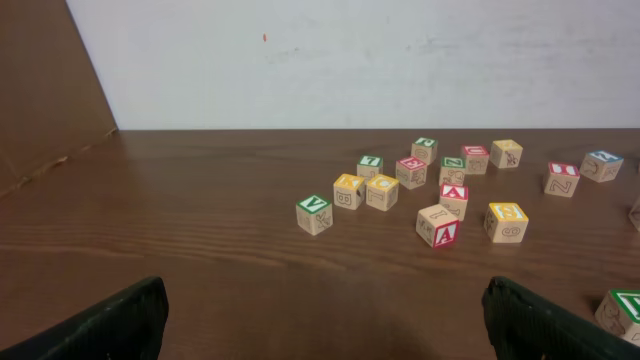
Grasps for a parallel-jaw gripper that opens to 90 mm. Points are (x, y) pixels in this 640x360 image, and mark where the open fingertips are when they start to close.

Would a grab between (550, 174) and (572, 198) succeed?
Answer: Yes

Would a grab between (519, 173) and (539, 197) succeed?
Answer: No

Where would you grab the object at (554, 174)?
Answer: [[533, 181], [582, 189]]

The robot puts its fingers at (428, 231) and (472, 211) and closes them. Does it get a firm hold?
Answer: No

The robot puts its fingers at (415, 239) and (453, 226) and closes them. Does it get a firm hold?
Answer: Yes

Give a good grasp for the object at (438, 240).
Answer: [[405, 242], [462, 223]]

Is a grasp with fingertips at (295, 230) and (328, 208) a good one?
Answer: Yes

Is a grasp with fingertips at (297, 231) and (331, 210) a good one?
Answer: Yes

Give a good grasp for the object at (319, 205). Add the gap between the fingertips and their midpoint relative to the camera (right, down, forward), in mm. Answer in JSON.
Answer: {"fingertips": [[283, 222], [342, 210]], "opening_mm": 71, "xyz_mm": [-11, 42, 382]}

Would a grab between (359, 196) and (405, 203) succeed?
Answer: No

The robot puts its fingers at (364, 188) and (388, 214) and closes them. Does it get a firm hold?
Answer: No

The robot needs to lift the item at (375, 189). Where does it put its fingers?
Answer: [[377, 215], [403, 190]]

